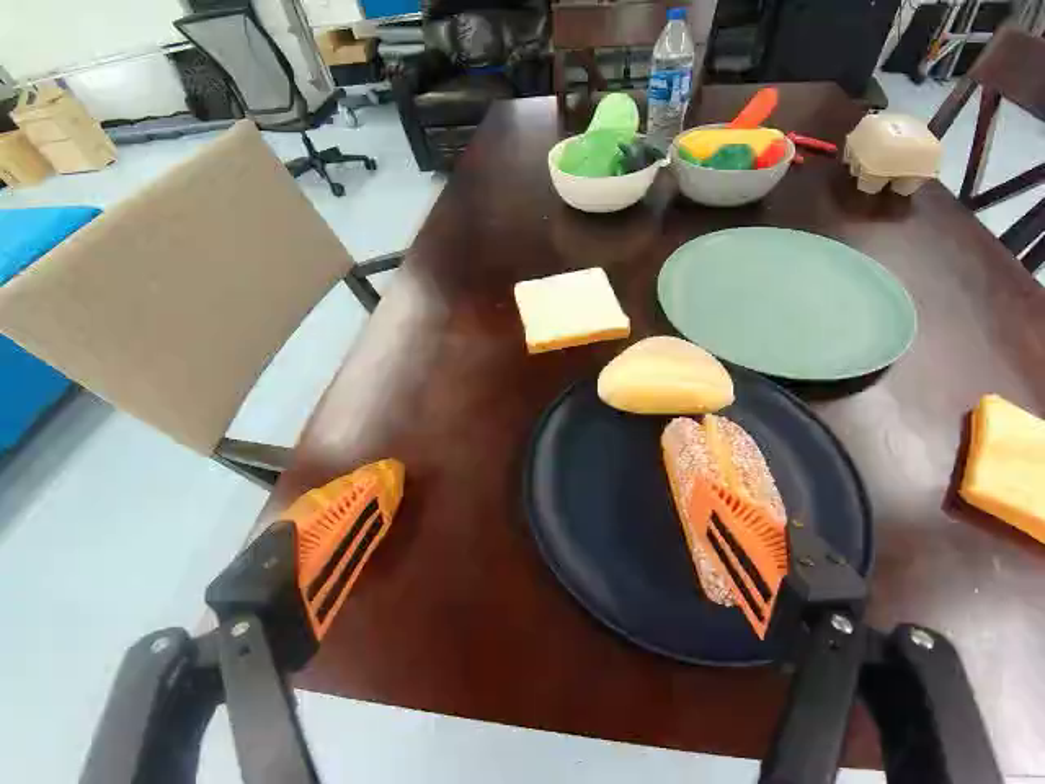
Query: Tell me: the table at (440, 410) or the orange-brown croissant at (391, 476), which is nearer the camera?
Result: orange-brown croissant
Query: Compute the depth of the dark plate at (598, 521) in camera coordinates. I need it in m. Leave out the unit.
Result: 0.302
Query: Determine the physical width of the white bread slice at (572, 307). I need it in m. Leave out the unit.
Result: 0.110
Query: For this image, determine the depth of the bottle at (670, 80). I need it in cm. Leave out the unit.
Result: 56.1
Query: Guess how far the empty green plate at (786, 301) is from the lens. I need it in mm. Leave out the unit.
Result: 424
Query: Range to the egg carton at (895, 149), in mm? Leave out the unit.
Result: 516
